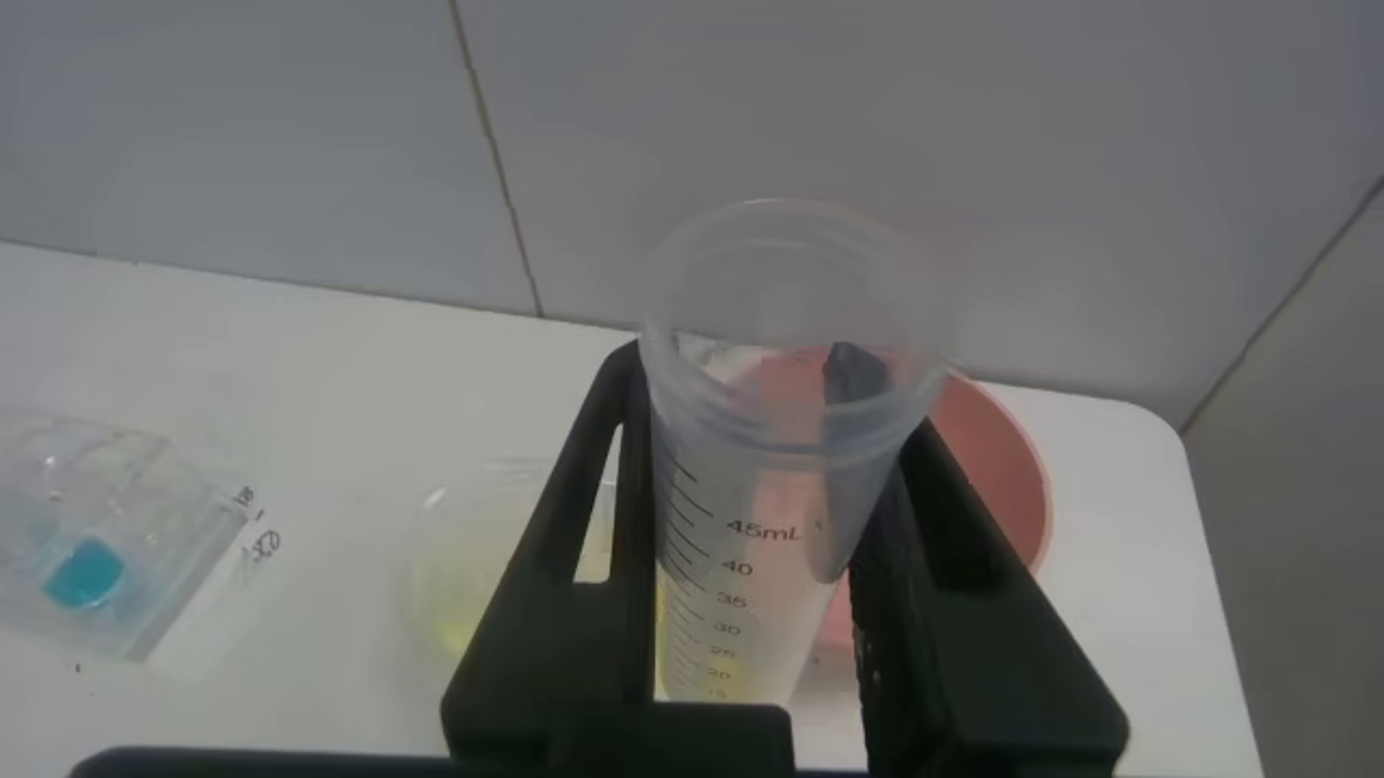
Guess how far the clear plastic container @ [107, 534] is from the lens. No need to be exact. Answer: 37 cm
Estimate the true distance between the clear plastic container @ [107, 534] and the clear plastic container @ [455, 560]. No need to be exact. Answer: 19 cm
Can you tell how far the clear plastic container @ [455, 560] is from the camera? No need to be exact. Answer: 36 cm
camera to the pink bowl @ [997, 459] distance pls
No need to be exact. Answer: 31 cm
